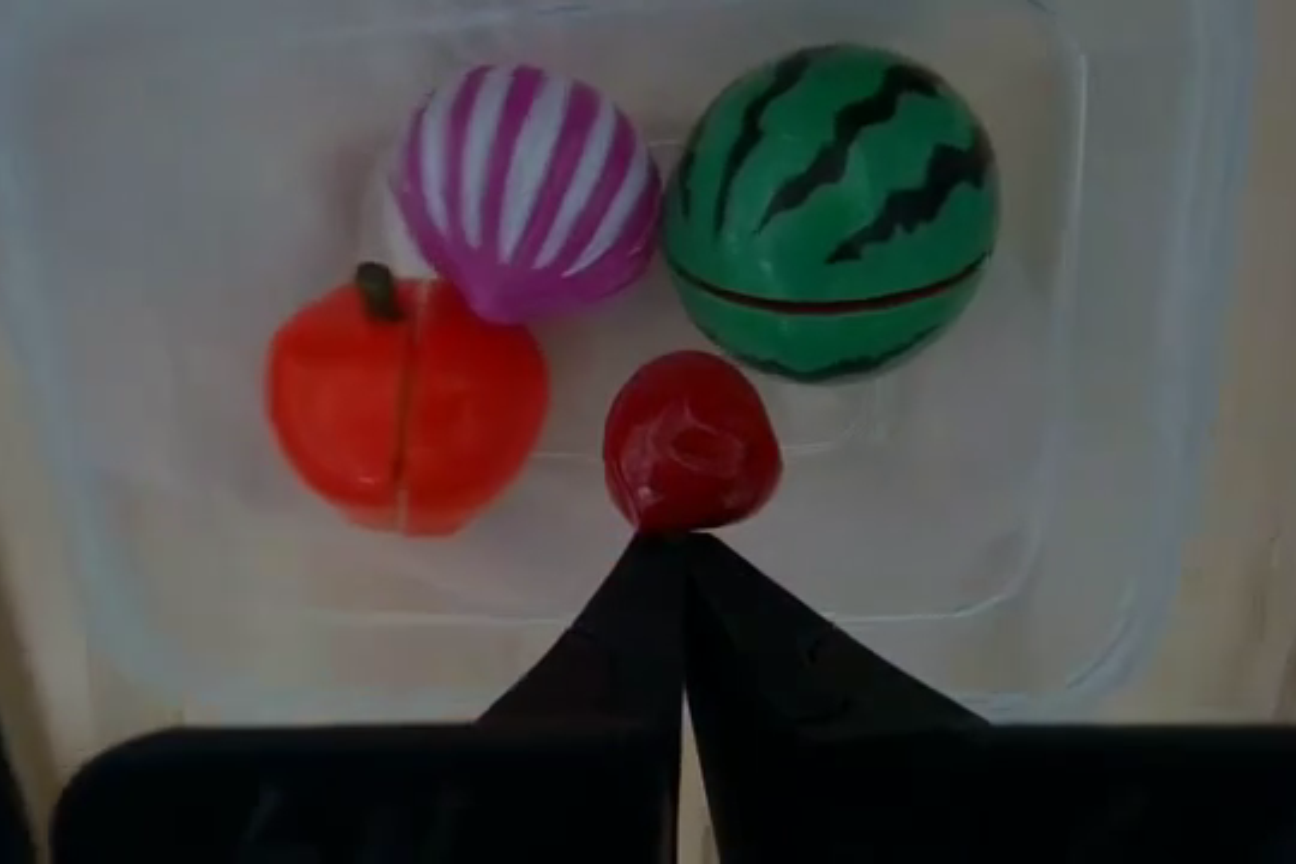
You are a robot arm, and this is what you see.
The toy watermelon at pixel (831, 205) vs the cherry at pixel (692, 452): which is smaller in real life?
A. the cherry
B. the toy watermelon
A. the cherry

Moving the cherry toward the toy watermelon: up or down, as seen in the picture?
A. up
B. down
A. up

